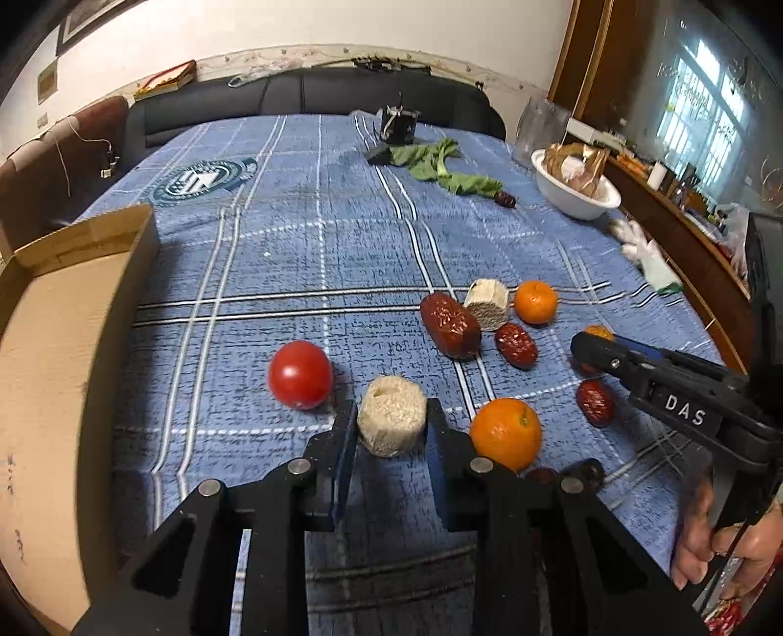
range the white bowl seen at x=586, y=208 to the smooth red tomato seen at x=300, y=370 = 0.40m.
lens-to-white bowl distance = 0.32m.
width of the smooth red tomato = 0.03m.
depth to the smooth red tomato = 0.12m.
